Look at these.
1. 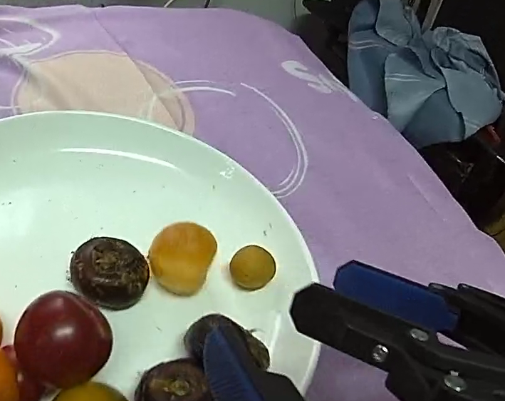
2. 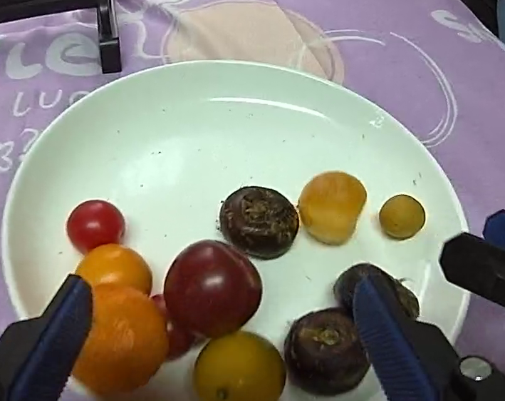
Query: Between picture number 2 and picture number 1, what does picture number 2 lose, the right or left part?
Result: Right.
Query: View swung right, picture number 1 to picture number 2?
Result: No.
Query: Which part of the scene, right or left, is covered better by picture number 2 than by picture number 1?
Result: Left.
